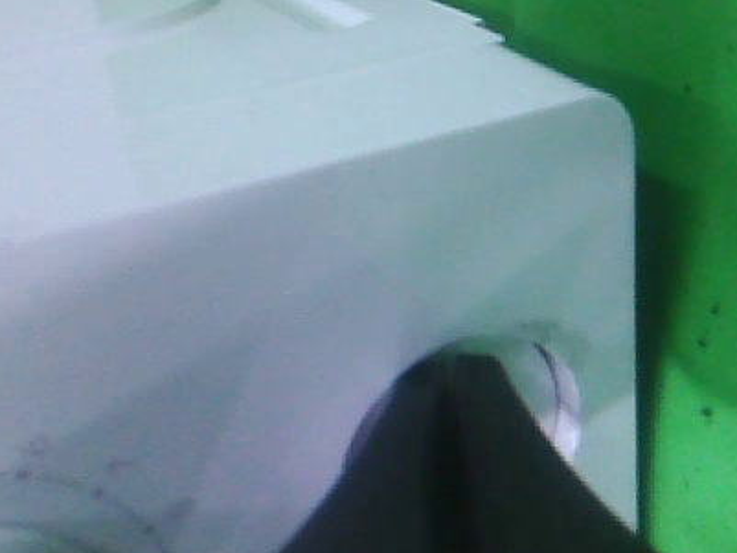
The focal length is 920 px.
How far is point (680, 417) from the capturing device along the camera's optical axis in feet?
0.445

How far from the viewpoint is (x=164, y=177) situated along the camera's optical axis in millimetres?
105

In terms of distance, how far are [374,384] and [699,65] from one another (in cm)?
5.8

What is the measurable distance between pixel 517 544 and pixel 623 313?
5.6 cm

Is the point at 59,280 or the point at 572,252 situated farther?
the point at 572,252

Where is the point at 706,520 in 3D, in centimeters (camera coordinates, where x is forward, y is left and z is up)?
(13.5, -4.9, -3.5)

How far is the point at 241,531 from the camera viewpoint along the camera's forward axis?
0.375ft

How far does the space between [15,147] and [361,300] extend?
47mm

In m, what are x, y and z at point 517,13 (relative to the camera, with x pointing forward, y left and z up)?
(0.156, -0.026, 0.046)

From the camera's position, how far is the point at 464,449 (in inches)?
3.79

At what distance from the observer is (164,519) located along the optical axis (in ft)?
0.360

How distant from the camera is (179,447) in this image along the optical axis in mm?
108

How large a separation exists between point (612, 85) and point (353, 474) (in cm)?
7.5

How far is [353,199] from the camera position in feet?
0.348

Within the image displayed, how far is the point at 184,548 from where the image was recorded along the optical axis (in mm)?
112

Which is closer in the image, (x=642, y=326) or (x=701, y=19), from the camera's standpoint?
(x=701, y=19)

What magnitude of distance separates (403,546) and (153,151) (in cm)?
5.8

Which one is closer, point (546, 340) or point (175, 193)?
point (175, 193)

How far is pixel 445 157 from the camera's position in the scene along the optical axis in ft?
0.357

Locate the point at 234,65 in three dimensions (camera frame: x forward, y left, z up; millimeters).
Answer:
(141, 21, 33)
